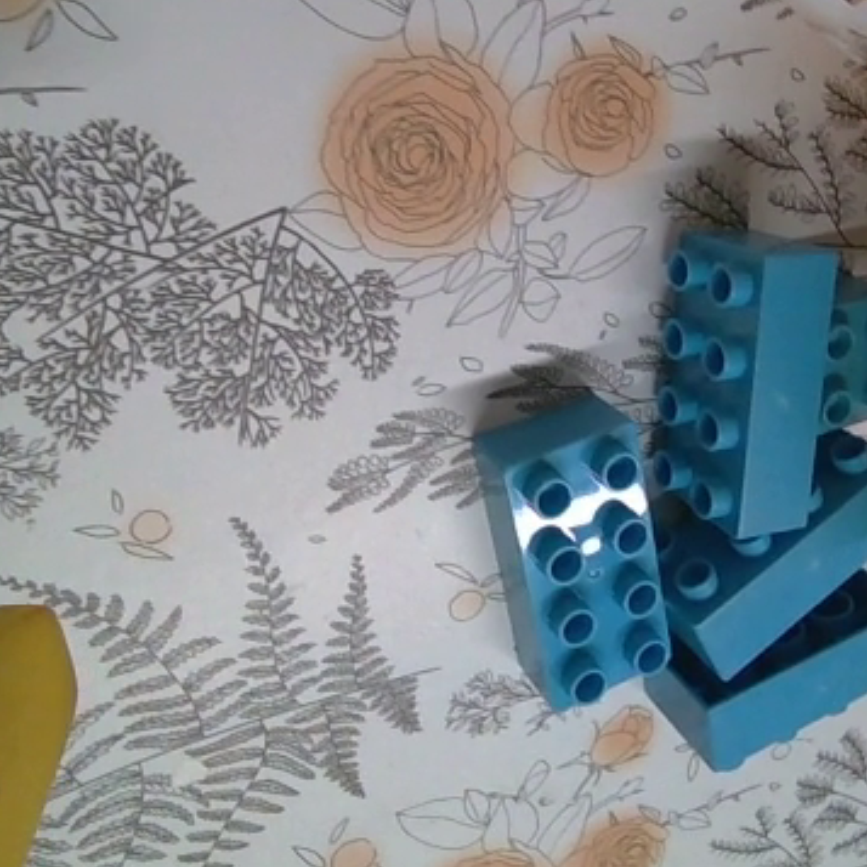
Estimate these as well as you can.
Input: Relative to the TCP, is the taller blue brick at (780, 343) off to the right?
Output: Yep
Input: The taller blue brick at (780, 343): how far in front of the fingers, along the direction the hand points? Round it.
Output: Roughly 10 centimeters.
